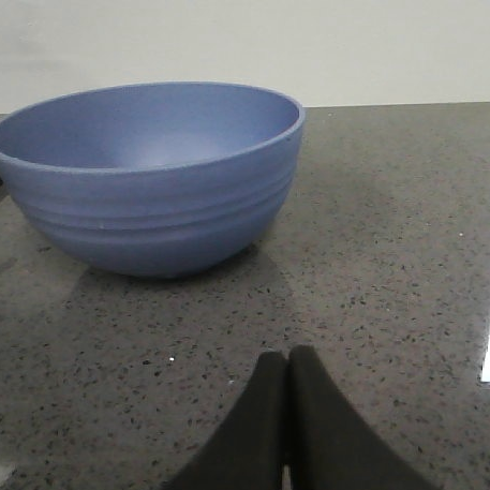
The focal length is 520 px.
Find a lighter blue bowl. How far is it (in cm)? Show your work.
Pixel: (146, 179)
Edge pixels: (3, 179), (291, 179)
Size in the image = 291 - 3 = 288 px
True size ≈ 12.0 cm
Depth = focal length × true size / size in the image = 520 × 12.0 / 288 = 21.7 cm
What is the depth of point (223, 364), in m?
0.211
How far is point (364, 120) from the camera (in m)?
0.504
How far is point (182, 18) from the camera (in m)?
0.508
